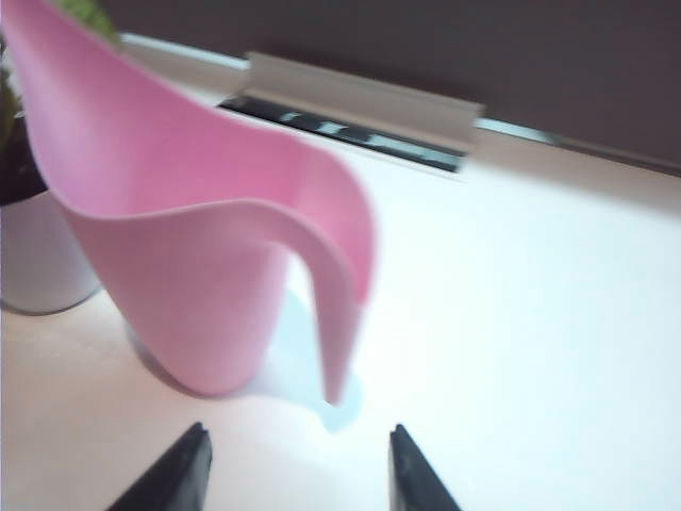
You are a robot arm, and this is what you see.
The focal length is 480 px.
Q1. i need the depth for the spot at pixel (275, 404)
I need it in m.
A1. 0.363 metres

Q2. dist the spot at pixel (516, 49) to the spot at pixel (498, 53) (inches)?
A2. 0.9 inches

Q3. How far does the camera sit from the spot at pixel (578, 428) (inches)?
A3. 14.3 inches

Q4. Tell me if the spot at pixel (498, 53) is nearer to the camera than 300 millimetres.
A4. No

